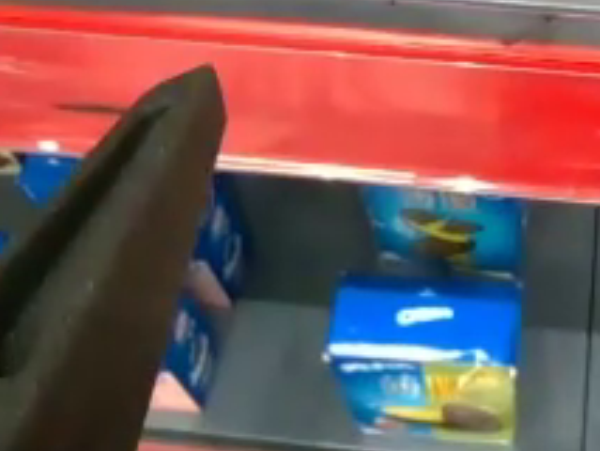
### How far off is the red price rail at (325, 88) from whoever took this picture?
21.7 cm.

### With point (190, 21) as zero, what's the depth of point (528, 398)?
34.4 cm.

### Of point (370, 23) and point (153, 241), which one is farther from the camera?
Point (370, 23).

